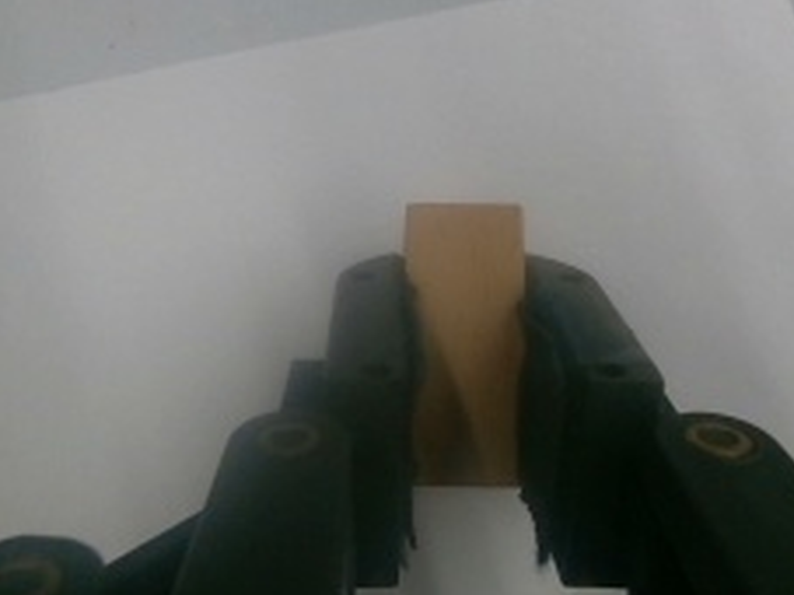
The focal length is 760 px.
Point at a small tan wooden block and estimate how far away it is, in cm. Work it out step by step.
Pixel: (463, 250)
Edges: (465, 204), (465, 484)
Span in pixels = 484 − 204 = 280 px
Actual span ≈ 3.4 cm
Depth = focal length × actual span / span in pixels = 760 × 3.4 / 280 = 9.2 cm
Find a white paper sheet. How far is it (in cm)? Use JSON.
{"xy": [148, 232], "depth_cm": 11.7}
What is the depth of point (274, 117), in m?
0.12
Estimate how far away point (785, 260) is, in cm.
12.4
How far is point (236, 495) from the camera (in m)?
0.07
